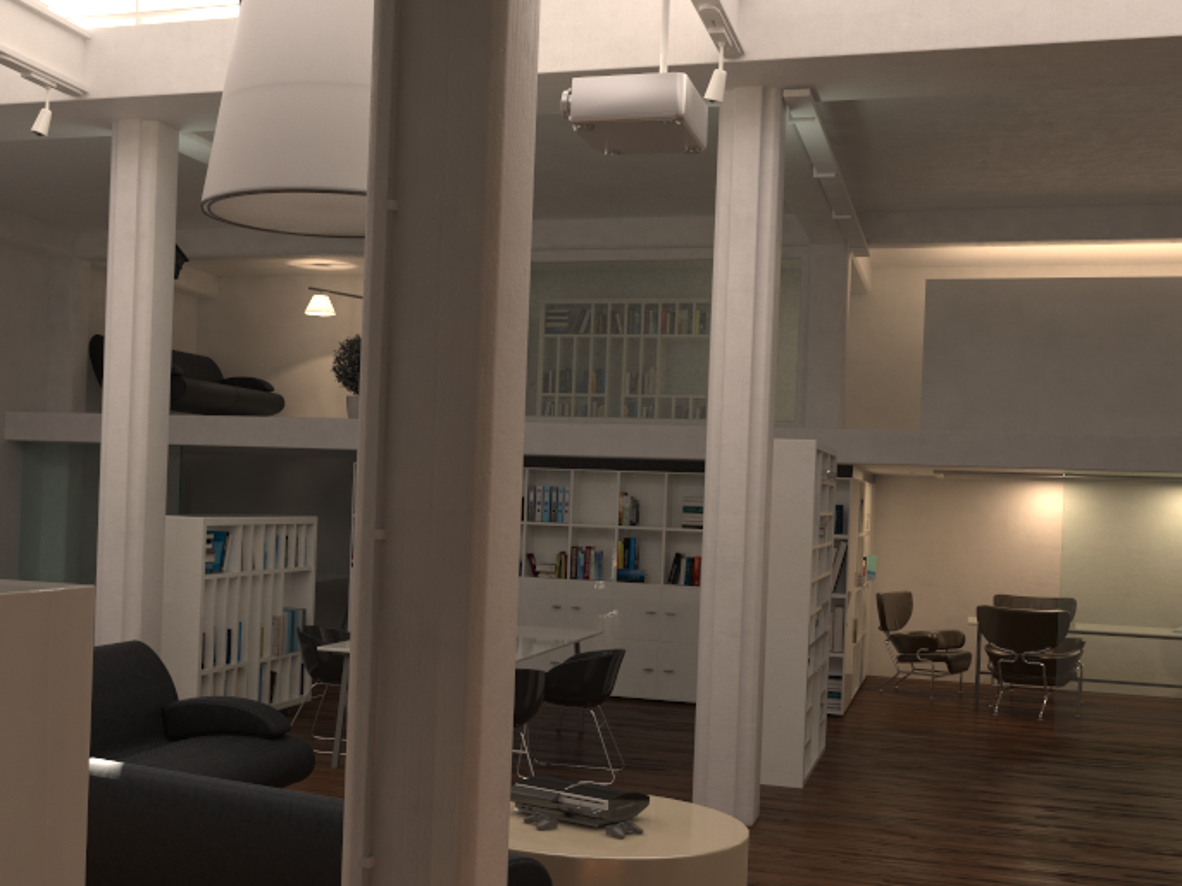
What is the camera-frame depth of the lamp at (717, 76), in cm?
925.9
